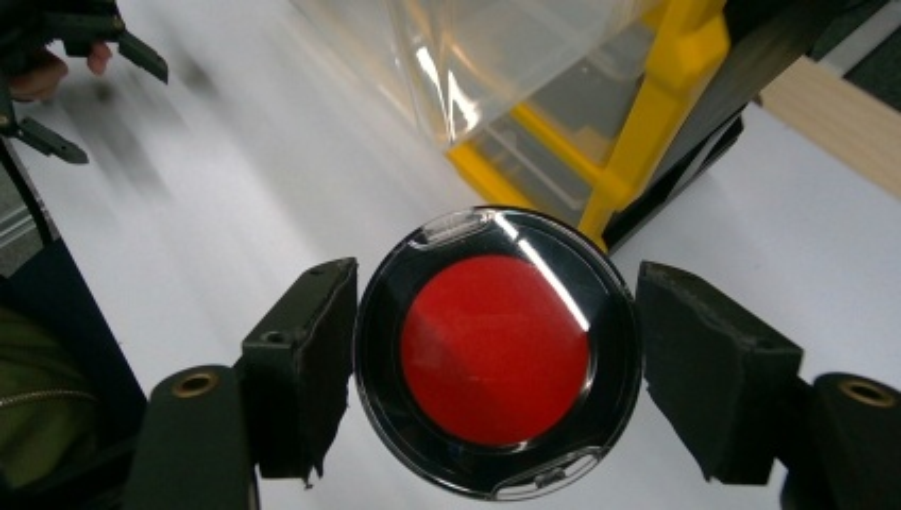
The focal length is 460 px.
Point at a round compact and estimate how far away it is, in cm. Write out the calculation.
Location: (496, 353)
Edge pixels: (355, 353), (640, 353)
Apparent size = 640 − 355 = 285 px
Actual size ≈ 5.1 cm
Depth = focal length × actual size ÷ apparent size = 460 × 5.1 ÷ 285 = 8.2 cm
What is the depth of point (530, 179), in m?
0.289
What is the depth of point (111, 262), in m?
0.366
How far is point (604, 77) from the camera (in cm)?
17.7
